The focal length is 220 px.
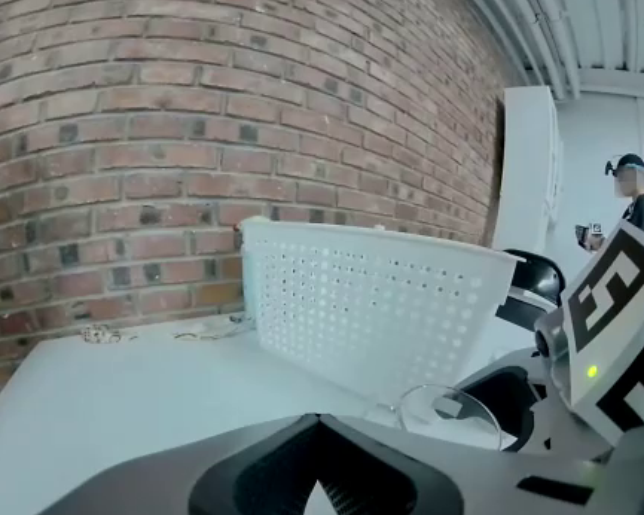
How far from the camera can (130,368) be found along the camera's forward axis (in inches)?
10.04

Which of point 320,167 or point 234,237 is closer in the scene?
point 234,237

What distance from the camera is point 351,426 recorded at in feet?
0.266

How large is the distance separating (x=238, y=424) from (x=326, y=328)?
6.26 inches

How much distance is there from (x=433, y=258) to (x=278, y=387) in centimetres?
25.0

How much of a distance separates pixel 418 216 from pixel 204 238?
2.339ft

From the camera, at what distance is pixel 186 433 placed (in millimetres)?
171

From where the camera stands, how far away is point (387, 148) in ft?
2.208

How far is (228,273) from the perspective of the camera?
48.6 cm

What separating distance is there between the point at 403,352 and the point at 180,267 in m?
0.447

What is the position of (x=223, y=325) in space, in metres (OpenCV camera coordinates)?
(-0.205, 0.136, 0.427)

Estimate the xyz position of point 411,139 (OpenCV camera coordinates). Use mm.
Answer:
(297, -409, 723)

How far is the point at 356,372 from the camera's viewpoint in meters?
0.261

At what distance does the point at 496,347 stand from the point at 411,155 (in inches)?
25.18

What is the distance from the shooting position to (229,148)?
0.446 meters

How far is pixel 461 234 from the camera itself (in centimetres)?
102.8

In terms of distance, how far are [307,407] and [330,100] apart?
67.0cm

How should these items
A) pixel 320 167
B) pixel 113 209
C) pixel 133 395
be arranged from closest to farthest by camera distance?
pixel 133 395 < pixel 113 209 < pixel 320 167

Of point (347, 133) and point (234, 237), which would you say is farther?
point (347, 133)

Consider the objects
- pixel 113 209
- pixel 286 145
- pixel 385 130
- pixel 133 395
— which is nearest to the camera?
pixel 133 395

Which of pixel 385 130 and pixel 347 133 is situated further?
pixel 385 130

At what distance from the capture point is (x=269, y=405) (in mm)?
233

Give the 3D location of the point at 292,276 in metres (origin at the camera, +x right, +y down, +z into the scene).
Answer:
(-0.039, 0.024, 0.291)
